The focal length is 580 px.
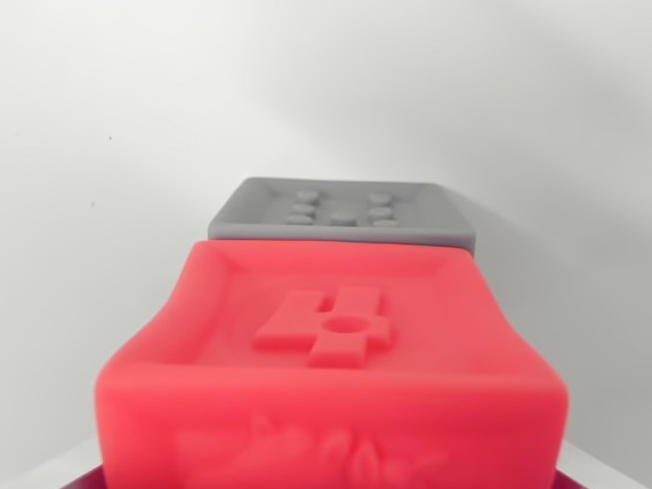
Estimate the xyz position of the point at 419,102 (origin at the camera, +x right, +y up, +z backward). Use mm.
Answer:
(26, 39, -160)

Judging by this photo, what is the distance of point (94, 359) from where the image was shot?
185 mm

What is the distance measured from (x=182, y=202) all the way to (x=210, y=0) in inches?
2.18

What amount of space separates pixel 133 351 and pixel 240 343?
0.014 m

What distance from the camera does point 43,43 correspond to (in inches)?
6.24

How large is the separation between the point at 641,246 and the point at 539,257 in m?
0.030

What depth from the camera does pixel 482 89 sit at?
158 millimetres

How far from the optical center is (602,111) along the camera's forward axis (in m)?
0.159

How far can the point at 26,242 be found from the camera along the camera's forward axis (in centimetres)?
17.4

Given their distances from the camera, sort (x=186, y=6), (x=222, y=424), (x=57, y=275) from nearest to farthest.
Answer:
(x=222, y=424) < (x=186, y=6) < (x=57, y=275)

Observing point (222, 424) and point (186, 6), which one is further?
point (186, 6)

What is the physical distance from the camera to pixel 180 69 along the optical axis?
159 millimetres

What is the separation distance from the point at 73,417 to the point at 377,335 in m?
0.149

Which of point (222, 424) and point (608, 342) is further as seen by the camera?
point (608, 342)

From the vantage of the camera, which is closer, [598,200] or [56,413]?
[598,200]

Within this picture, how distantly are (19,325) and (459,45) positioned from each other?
154 mm

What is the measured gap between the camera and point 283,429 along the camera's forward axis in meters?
0.069

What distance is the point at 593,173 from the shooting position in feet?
0.537

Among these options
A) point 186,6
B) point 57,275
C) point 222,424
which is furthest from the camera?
point 57,275

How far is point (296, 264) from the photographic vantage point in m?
0.104

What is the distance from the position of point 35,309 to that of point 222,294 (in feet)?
0.368

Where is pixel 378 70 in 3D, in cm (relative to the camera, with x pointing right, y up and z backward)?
(1.4, 4.7, -15.8)

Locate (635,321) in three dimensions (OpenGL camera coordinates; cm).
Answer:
(9.5, -2.4, -17.6)
